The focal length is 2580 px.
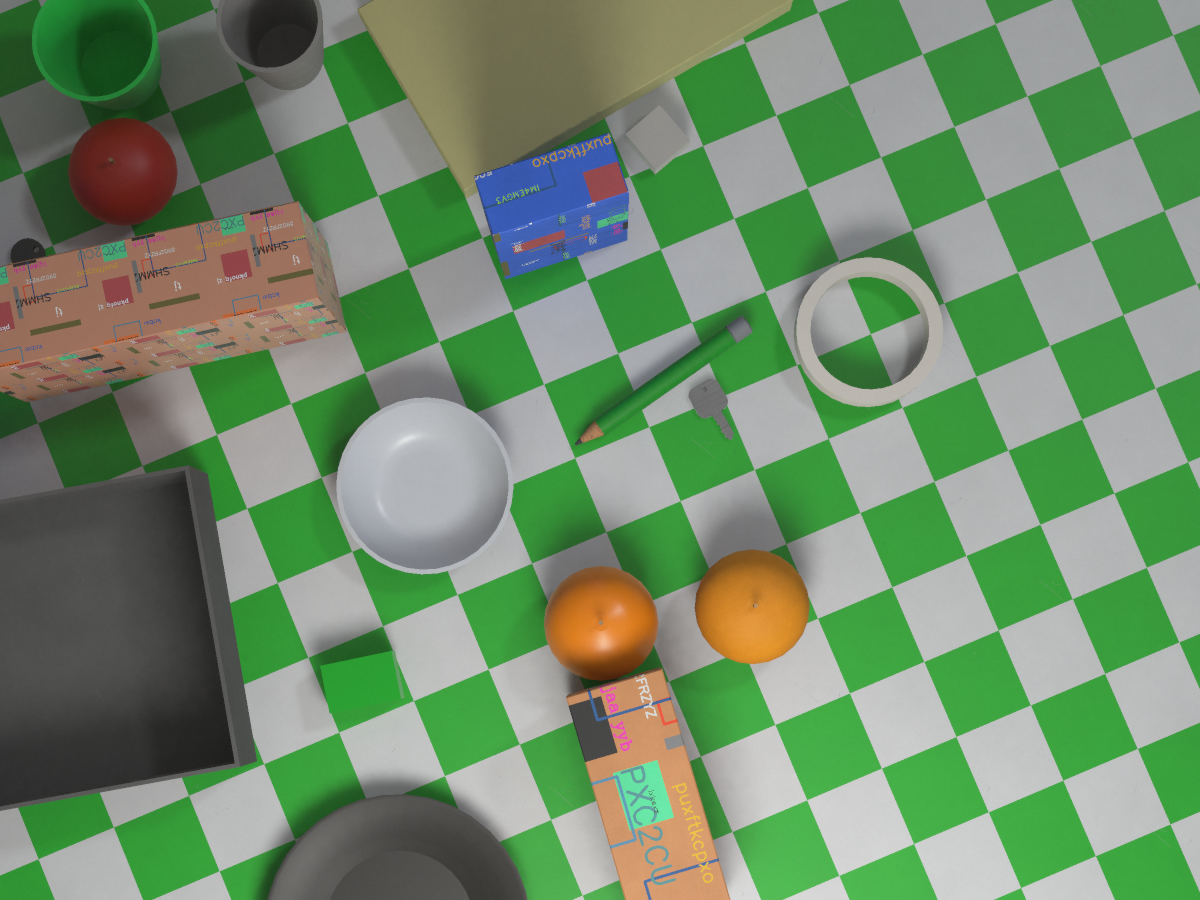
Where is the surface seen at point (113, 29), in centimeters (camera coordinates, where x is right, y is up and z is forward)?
(-31.8, 27.5, 168.6)

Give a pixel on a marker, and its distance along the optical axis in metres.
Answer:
(667, 379), 1.661 metres

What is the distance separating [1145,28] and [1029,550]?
351 mm

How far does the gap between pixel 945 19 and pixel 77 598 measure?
26.70 inches

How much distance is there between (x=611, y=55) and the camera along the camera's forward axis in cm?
166.0

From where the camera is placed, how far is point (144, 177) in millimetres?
1627

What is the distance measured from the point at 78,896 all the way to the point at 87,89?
522mm

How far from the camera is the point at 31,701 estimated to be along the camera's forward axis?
1.657 m

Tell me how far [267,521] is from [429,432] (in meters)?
0.120

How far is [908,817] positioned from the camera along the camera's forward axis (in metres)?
1.652

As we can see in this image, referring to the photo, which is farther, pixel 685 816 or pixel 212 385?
pixel 212 385

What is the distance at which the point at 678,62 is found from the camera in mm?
1659

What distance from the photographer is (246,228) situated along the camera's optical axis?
4.987 feet

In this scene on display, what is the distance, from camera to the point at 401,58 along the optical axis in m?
1.660

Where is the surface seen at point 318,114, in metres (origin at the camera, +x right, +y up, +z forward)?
(-0.184, 0.219, 1.688)

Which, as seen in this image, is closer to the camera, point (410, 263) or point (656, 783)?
point (656, 783)

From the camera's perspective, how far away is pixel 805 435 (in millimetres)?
1671
